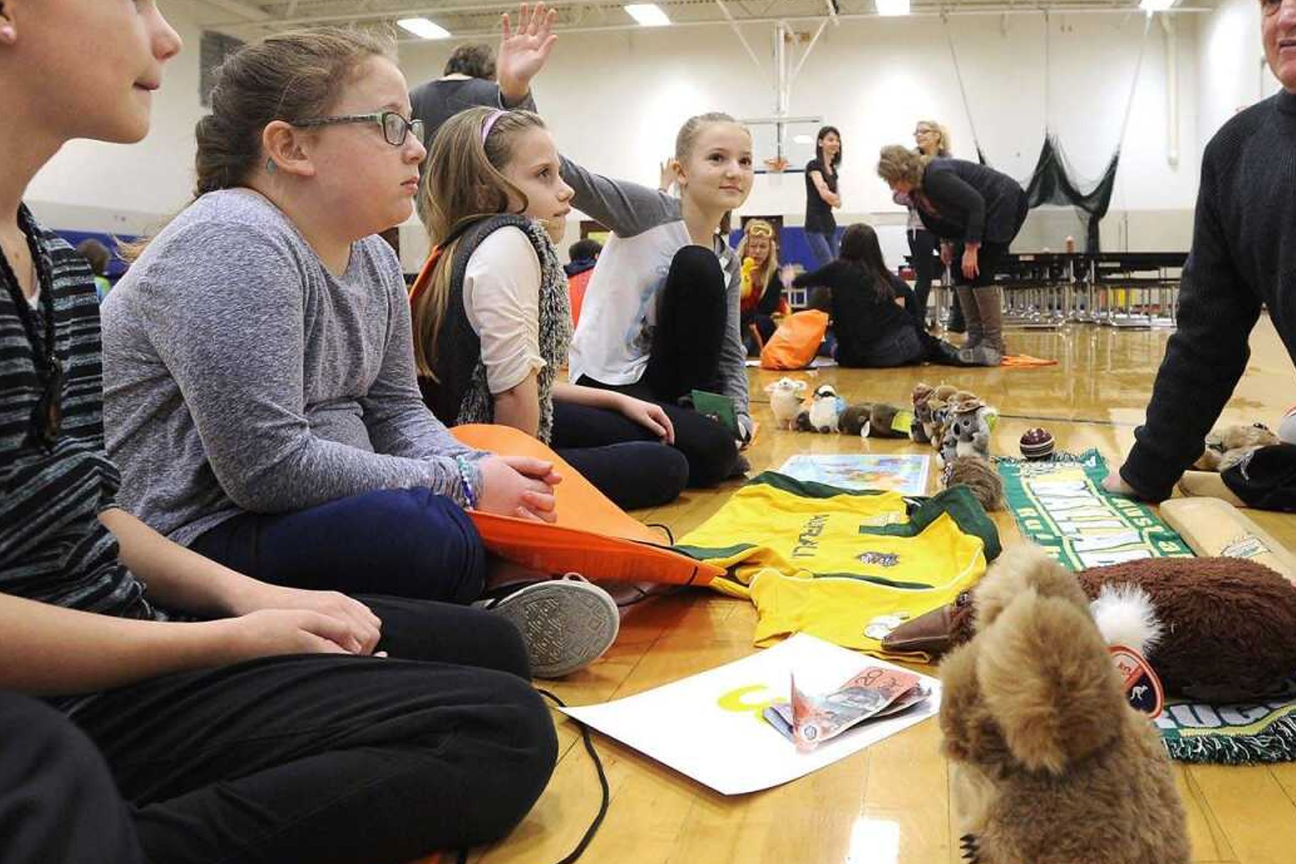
Estimate the white sneaker's real width, not how big it looks in the image. [m]
Answer:
0.11
For this image, determine the depth of the white sneaker. [m]
Answer:
1.25
